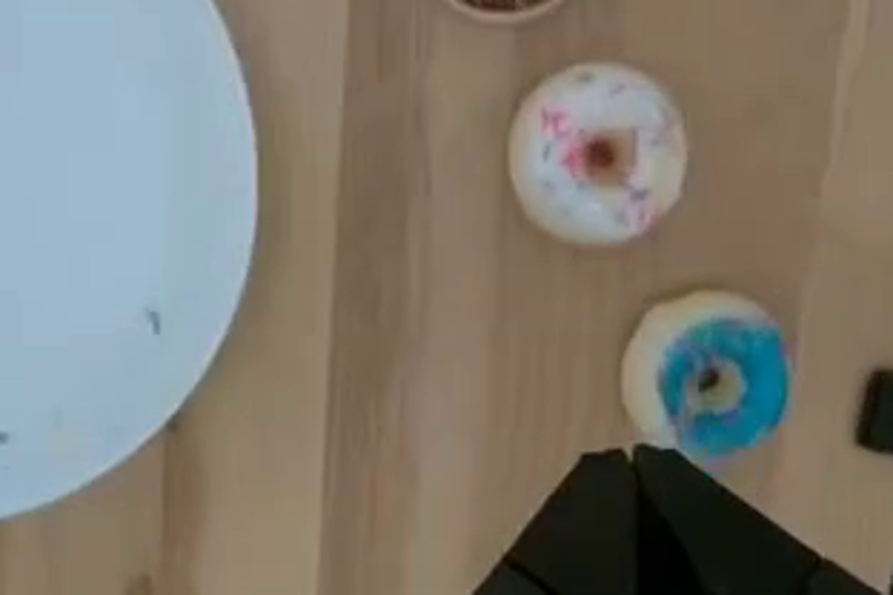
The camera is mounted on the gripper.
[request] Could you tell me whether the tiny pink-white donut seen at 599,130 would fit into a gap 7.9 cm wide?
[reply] Yes.
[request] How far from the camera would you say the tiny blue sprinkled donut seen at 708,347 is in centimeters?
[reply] 25.9 cm.
